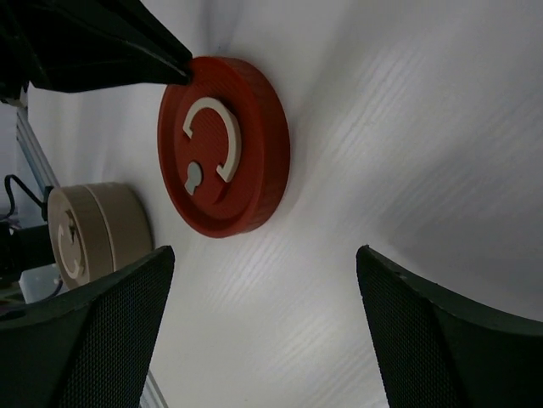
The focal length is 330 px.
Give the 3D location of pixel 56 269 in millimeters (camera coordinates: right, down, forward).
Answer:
(-392, 115, 600)

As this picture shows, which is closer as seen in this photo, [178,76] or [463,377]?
[463,377]

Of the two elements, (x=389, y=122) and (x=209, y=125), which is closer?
(x=389, y=122)

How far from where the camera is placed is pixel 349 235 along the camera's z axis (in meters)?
0.168

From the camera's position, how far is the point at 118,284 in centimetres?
9.8

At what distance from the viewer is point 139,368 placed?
110mm

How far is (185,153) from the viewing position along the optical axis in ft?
0.760

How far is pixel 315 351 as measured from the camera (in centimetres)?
19.8

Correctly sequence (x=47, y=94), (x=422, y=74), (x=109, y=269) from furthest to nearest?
1. (x=47, y=94)
2. (x=109, y=269)
3. (x=422, y=74)

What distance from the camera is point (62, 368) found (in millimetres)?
69

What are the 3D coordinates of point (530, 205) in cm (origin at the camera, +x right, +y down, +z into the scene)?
(9.0, -0.1, 11.4)

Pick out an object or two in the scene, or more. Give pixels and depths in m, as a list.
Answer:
- beige tin [93,229]: 0.285 m
- red tin [225,149]: 0.201 m

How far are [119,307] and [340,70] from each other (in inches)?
5.30

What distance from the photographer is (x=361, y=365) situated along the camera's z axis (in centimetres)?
17.6

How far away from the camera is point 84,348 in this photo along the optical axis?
77mm

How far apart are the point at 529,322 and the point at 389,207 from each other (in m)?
0.083

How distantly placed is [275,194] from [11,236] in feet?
1.524

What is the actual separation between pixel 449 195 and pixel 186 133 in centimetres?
16.5
